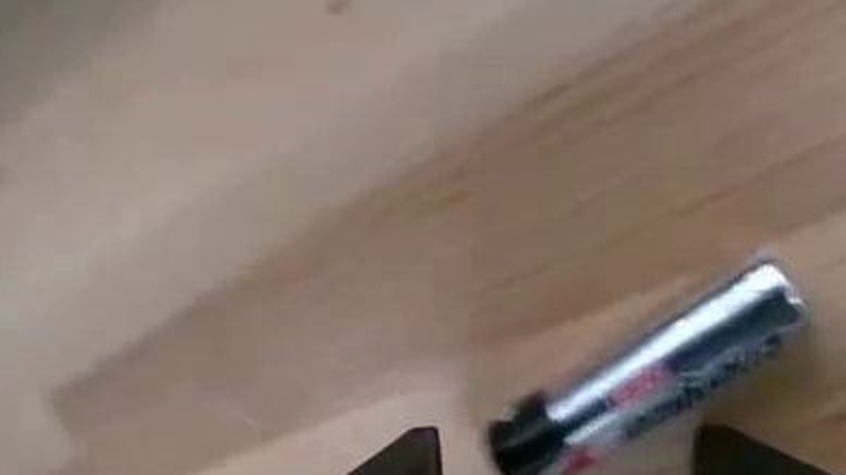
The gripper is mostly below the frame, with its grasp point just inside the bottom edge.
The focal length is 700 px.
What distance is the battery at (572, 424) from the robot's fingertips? ~0.008 meters
